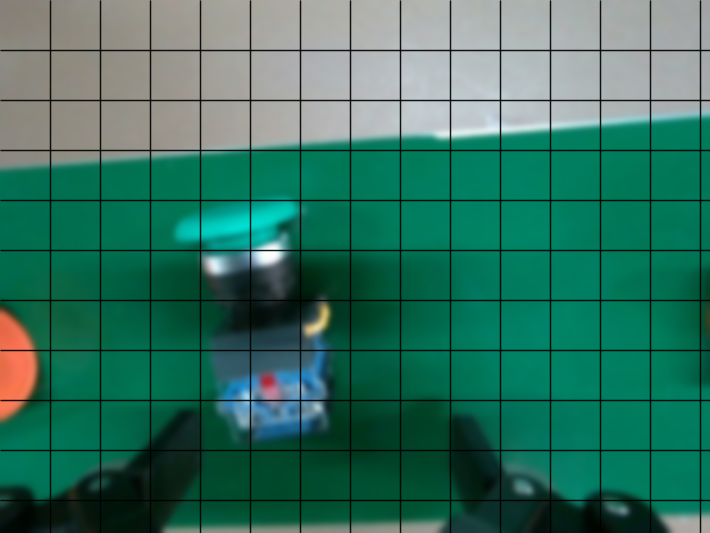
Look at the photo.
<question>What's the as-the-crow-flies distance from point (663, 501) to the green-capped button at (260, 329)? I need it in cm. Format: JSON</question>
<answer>{"estimate_cm": 16.5}</answer>
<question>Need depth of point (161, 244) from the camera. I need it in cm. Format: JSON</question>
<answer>{"estimate_cm": 15.7}</answer>
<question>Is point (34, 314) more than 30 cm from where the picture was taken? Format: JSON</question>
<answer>{"estimate": false}</answer>
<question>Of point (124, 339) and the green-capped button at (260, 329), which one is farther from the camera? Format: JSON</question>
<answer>{"estimate": "point (124, 339)"}</answer>
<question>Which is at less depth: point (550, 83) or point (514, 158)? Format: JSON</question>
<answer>{"estimate": "point (514, 158)"}</answer>
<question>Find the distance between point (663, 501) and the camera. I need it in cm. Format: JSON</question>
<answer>{"estimate_cm": 16.2}</answer>
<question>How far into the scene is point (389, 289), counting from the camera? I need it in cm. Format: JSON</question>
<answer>{"estimate_cm": 15.6}</answer>
